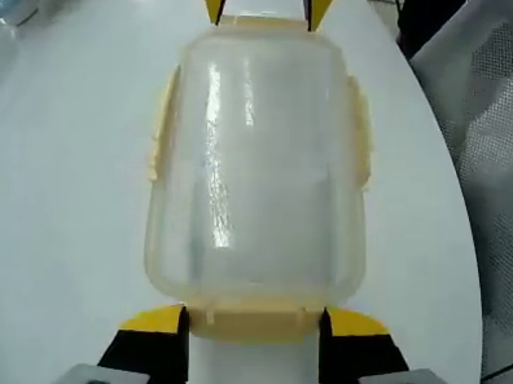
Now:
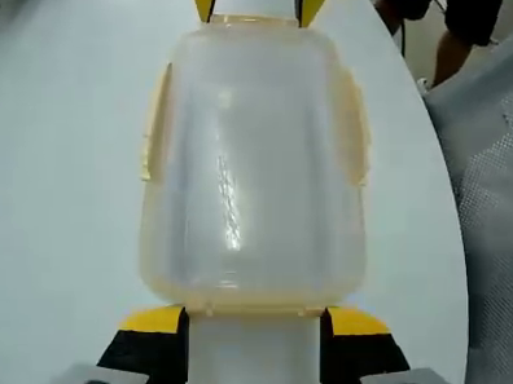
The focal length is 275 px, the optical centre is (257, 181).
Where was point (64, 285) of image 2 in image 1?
[95, 212]
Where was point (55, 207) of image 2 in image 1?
[94, 152]
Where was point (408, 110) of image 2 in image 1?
[393, 73]
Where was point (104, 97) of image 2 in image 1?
[140, 71]
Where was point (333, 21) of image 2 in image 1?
[326, 11]
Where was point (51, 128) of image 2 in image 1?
[93, 96]
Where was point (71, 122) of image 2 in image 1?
[112, 90]
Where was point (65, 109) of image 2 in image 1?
[106, 82]
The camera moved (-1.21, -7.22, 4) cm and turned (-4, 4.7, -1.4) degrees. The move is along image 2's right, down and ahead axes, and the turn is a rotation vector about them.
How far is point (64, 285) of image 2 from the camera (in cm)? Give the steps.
Same point in image 1: (95, 212)
Lens distortion: too large to triangulate
Depth by eye ≈ 16.5 cm
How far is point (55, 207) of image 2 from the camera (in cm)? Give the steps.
Same point in image 1: (94, 152)
Lens distortion: too large to triangulate
Depth by eye ≈ 18.4 cm
